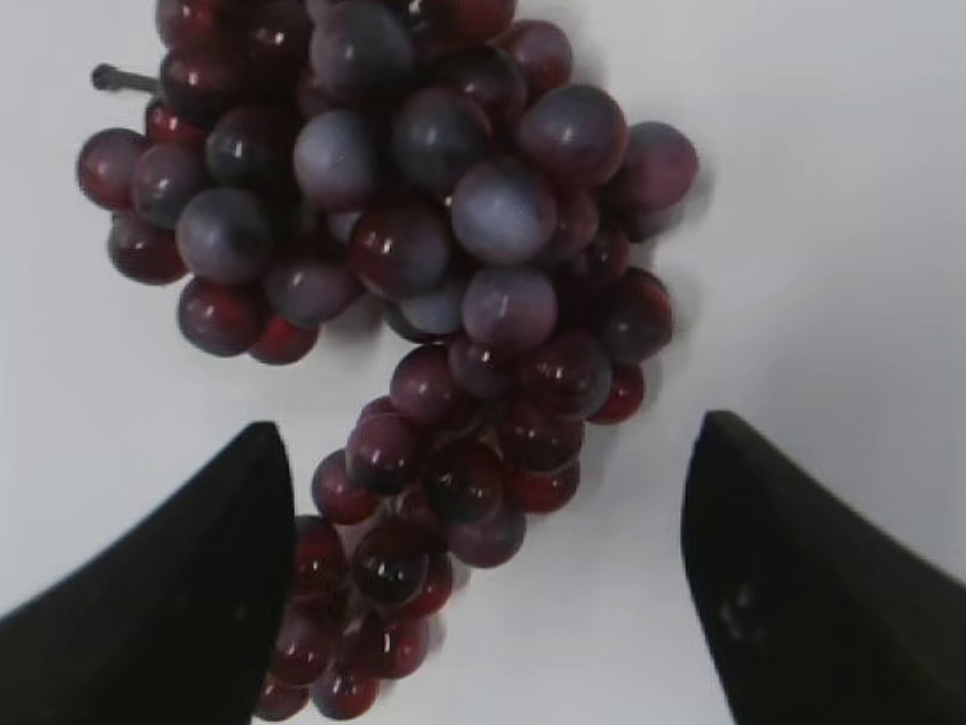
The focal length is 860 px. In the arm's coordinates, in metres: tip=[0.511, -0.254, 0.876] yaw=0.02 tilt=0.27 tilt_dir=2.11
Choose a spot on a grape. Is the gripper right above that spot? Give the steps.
Grape: at (406, 254)
Spot straight below the gripper: (520, 391)
Error right in the image ~ -0.019 m
Error up in the image ~ 0.028 m
Image right, in the arm's axes = (cos(yaw), sin(yaw)) = (cos(0.02), sin(0.02)) = (1.000, 0.020)
Image up, in the arm's axes = (-sin(yaw), cos(yaw)) = (-0.020, 1.000)
Move = error right * image right + error up * image up = -0.019 * (1.000, 0.020) + 0.028 * (-0.020, 1.000) = (-0.020, 0.028) m
New position = tip + move = (0.511, -0.254) + (-0.020, 0.028) = (0.491, -0.226) m
Length of the move = sqrt((-0.020)**2 + 0.028**2) = 0.034 m
Lined up (within 0.02 m)? 0.034 >= 0.02, so no
